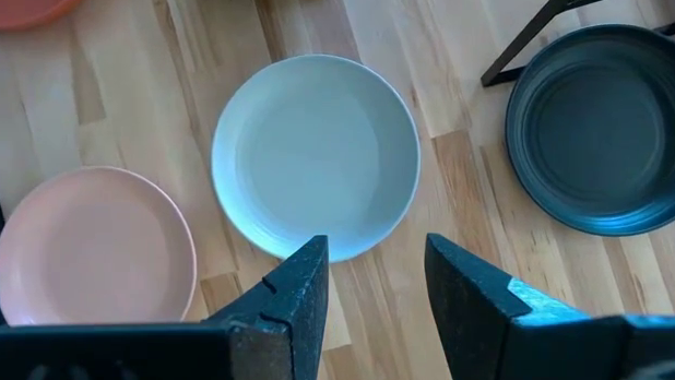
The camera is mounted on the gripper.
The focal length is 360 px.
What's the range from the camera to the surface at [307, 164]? About 35.9 cm from the camera.
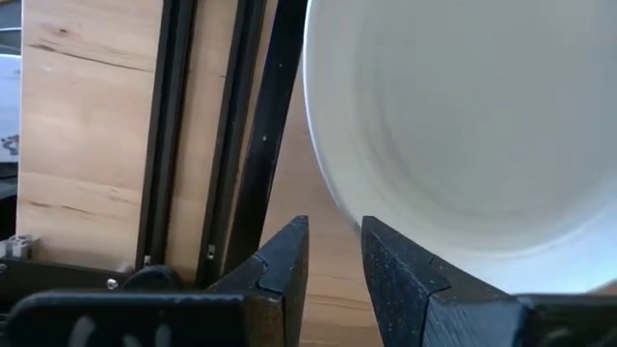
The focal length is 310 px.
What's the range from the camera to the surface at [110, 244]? About 29.3 cm from the camera.
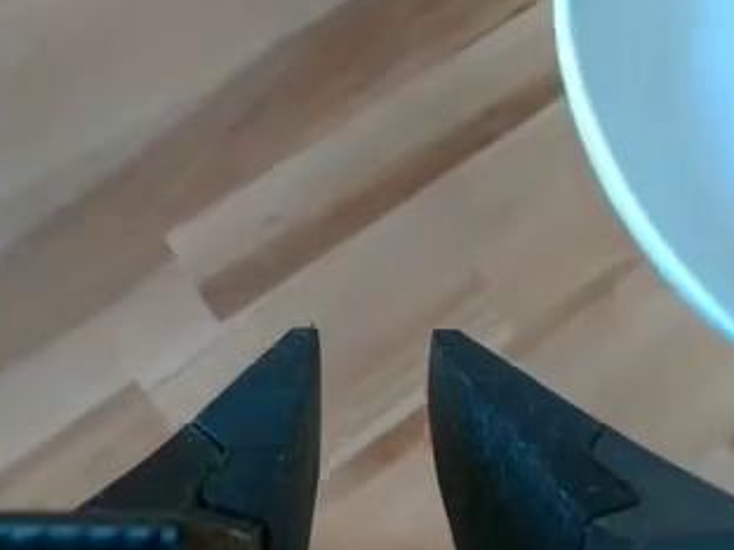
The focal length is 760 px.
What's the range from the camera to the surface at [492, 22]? About 34.0 cm from the camera.
